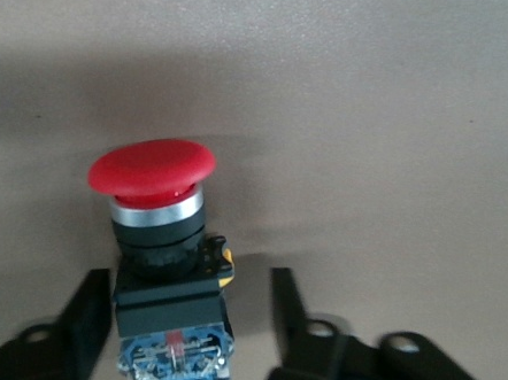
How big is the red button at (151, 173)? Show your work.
Physical size ≈ 3.9 cm
Endpoints: (91, 186), (215, 161)
Size in the image = √((215 − 91)² + (186 − 161)²) = 126 px
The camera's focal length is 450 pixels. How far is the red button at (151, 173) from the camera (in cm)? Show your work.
Distance from the camera = focal length × physical size ÷ size in the image = 450 × 3.9 ÷ 126 = 13.9 cm
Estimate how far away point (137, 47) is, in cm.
14.9
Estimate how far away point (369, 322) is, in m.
0.176
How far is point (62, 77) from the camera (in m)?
0.148
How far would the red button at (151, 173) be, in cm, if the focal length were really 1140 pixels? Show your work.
Distance from the camera = focal length × physical size ÷ size in the image = 1140 × 3.9 ÷ 126 = 35.3 cm
